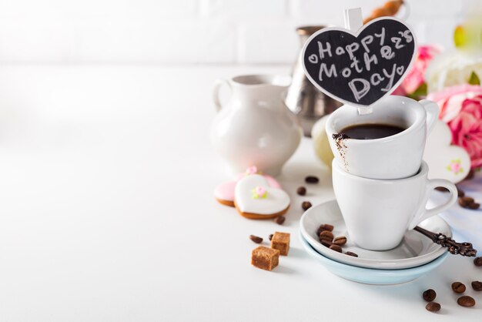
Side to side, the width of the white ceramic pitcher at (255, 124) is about 8.5 cm.
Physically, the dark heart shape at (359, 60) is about 8.7 cm in length.
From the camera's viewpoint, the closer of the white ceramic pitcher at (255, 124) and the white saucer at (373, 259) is the white saucer.
